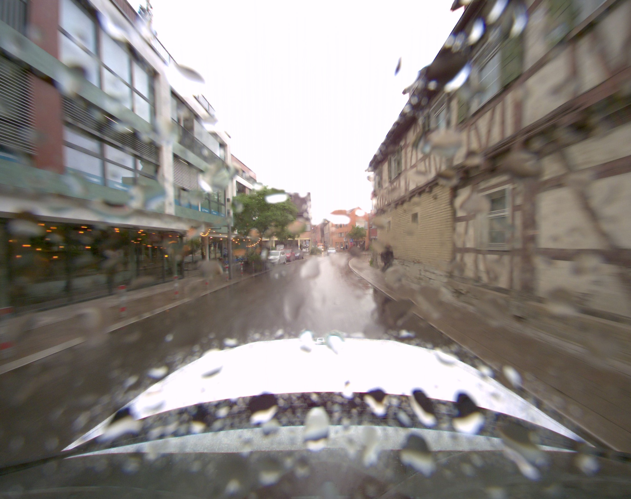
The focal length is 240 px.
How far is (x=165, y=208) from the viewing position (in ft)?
32.3

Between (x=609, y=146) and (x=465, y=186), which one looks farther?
(x=465, y=186)

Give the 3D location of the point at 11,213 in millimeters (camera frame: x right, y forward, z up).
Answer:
(-6850, 5240, 756)

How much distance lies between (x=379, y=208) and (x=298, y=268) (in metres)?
7.83

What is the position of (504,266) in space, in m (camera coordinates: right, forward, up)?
(3.86, 4.93, -0.37)

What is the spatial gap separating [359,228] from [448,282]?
1870 inches

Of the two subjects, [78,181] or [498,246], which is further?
[78,181]

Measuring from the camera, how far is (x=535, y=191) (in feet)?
13.8

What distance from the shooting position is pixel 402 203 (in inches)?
421

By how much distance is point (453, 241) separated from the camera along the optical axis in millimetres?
6854

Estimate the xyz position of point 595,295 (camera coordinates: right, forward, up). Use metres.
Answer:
(3.79, 3.25, -0.64)

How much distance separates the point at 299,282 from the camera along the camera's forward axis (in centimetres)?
1088

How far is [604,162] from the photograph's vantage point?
3.17m

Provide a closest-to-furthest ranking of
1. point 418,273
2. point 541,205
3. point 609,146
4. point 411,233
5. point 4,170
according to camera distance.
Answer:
point 609,146
point 541,205
point 4,170
point 418,273
point 411,233

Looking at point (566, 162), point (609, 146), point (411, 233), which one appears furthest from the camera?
point (411, 233)

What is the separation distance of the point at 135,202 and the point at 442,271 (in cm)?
1051

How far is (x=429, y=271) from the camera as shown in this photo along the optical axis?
26.5 ft

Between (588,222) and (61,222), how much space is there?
480 inches

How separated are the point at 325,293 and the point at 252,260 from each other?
34.0 feet

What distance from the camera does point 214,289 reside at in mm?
12014

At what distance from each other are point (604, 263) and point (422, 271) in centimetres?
555

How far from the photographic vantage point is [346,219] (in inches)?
2663

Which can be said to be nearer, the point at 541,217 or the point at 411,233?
the point at 541,217
